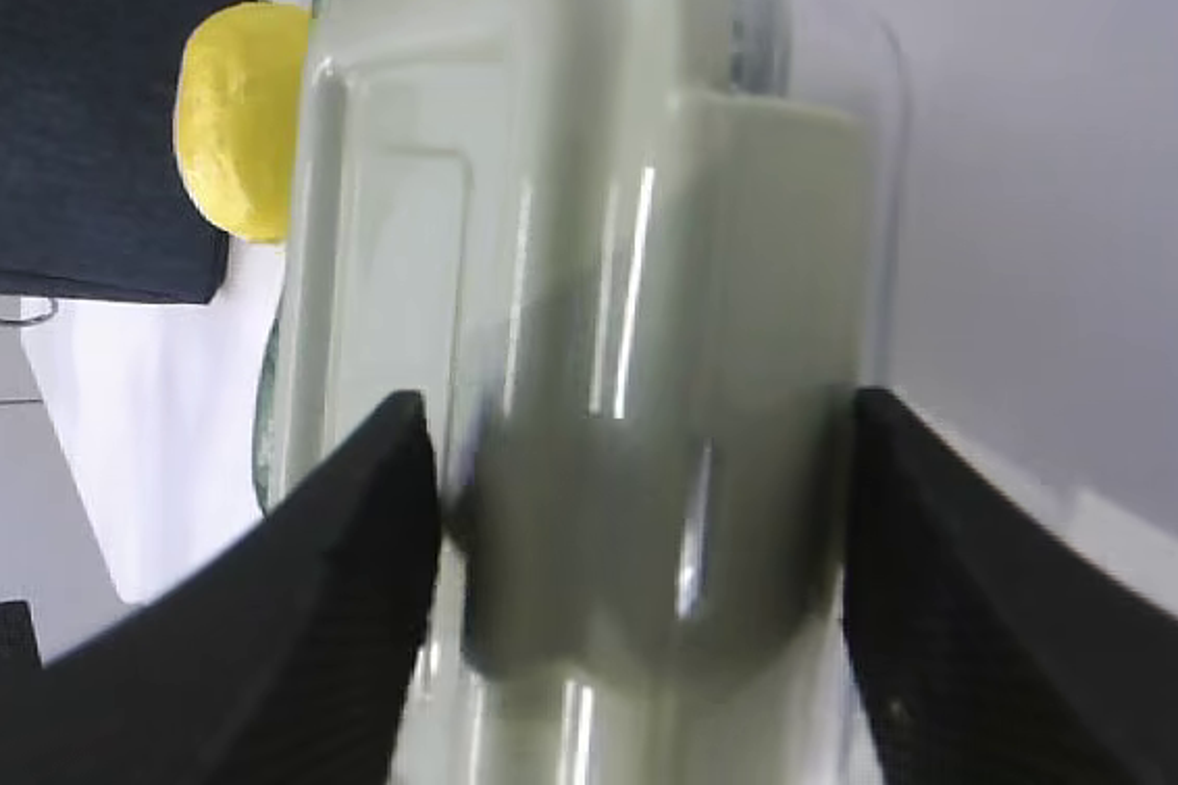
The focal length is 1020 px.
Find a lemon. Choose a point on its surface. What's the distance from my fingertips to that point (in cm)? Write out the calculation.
Where the fingertips would meet: pixel (635, 461), depth ≈ 12.1 cm
Lemon: pixel (236, 113), depth ≈ 27.3 cm
Forward = object depth - fingertip depth = 27.3 - 12.1 = 15.2 cm
Right of the fingertips ≈ -10.8 cm
Down from the fingertips ≈ -6.1 cm
Distance = √(forward² + right² + down²) = √(15.2² + (-10.8)² + (-6.1)²) = 19.6 cm
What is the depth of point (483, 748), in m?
0.101
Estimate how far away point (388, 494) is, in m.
0.094
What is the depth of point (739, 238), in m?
0.091
